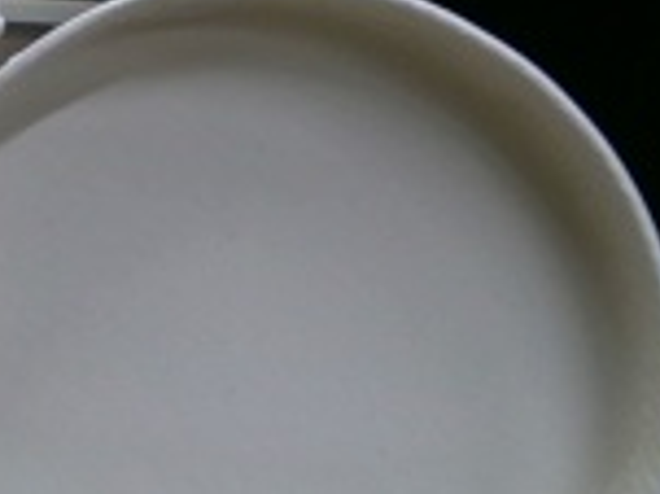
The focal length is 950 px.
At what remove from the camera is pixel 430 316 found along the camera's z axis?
89mm

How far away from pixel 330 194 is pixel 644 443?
0.034m

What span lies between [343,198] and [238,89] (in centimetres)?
1.4

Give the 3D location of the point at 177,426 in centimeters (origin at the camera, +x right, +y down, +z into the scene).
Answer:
(-1.4, 1.6, 8.5)

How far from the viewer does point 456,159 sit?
9.0 centimetres

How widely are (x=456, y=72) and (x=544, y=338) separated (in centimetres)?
2.5

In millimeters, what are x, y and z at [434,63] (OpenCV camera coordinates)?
(9, -16, 87)

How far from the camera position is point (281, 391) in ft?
0.284

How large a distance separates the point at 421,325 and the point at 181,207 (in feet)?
0.079

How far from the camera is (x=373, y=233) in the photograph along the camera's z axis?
0.088 metres

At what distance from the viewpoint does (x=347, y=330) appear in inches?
3.45

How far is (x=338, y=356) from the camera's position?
87mm

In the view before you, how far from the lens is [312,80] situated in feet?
0.284

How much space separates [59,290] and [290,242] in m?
0.021

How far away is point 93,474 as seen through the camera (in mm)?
83

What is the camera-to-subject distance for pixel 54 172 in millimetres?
82

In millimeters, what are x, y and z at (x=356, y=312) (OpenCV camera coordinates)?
(2, 6, 88)
